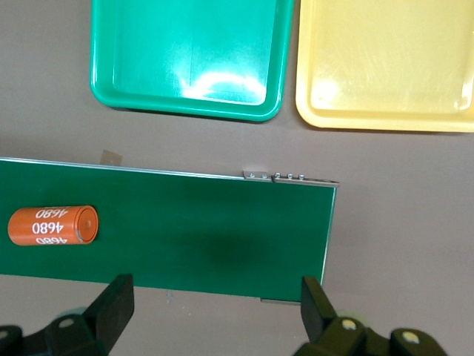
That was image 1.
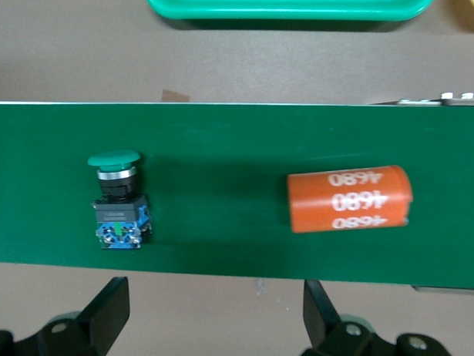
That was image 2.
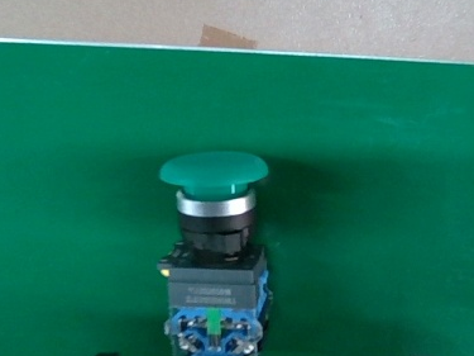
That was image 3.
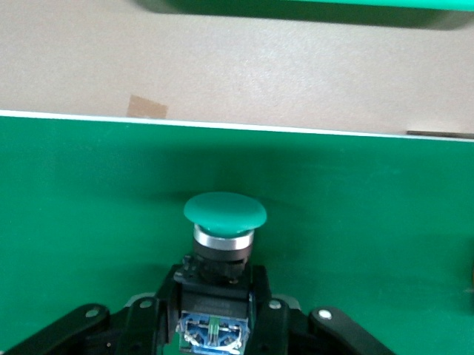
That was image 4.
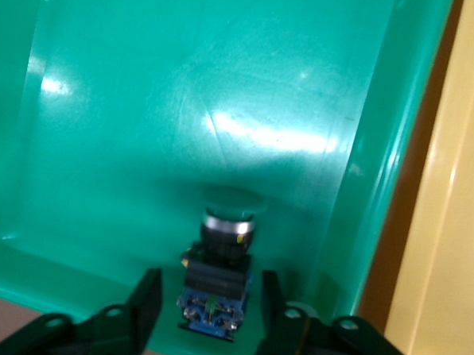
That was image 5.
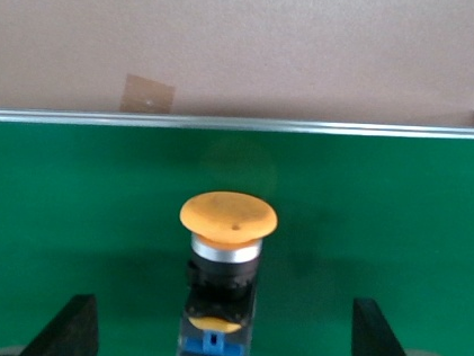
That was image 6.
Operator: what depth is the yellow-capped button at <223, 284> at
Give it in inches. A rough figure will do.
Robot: 7 in.
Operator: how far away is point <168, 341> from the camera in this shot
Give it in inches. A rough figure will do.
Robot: 9 in.
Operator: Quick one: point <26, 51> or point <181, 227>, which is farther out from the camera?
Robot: Point <26, 51>.
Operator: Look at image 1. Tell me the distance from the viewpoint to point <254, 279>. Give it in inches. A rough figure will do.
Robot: 14 in.
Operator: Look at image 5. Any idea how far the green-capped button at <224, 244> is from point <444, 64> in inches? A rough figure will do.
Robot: 6 in.
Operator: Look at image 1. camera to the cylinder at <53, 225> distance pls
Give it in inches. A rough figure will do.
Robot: 13 in.
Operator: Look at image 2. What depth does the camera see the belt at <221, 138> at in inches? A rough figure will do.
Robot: 9 in.
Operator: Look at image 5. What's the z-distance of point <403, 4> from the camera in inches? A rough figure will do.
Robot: 7 in.
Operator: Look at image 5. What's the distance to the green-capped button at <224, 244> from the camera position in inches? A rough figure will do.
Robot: 6 in.
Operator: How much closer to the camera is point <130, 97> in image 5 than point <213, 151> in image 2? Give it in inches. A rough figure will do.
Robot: 2 in.
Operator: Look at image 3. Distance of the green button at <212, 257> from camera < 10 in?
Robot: Yes.
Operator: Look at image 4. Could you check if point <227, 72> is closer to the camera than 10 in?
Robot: Yes.
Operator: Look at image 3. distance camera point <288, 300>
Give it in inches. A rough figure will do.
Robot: 8 in.
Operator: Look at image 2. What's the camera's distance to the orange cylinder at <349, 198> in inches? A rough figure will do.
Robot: 8 in.
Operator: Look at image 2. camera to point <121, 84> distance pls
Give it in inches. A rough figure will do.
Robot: 12 in.
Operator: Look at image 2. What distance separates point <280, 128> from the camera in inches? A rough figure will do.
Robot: 9 in.
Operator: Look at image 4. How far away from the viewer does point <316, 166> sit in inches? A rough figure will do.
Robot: 6 in.
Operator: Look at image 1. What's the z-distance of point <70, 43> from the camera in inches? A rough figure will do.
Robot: 15 in.
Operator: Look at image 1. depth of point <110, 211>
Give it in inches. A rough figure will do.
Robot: 14 in.
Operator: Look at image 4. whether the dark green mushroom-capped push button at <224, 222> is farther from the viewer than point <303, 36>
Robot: No.
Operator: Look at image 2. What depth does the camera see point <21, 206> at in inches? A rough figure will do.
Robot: 11 in.
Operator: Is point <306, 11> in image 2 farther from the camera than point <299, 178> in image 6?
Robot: Yes.
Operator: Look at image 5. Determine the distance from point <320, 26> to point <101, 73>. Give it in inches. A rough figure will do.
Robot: 5 in.
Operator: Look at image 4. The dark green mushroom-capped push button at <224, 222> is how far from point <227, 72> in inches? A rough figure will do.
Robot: 5 in.
